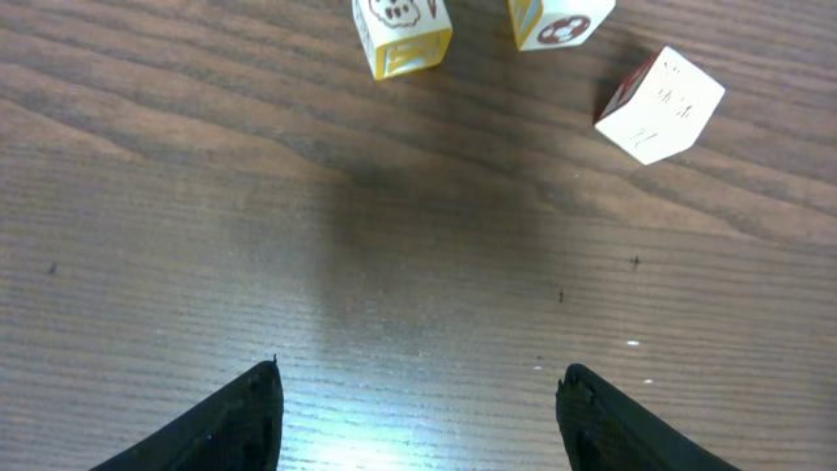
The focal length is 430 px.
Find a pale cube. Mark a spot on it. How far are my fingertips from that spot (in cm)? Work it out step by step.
Where the fingertips would meet: pixel (417, 386), depth ≈ 9.5 cm
Pale cube: pixel (553, 24), depth ≈ 17.0 cm
Ahead = object depth - fingertip depth = 17.0 - 9.5 = 7.5 cm
Right of the fingertips ≈ 5.4 cm
Down from the fingertips ≈ -11.9 cm
Straight-line distance = √(ahead² + right² + down²) = √(7.5² + 5.4² + (-11.9)²) = 15.1 cm
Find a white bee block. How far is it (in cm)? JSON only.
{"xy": [667, 98], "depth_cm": 16.3}
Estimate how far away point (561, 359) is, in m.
0.180
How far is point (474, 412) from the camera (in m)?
0.174
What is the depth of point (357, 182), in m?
0.176
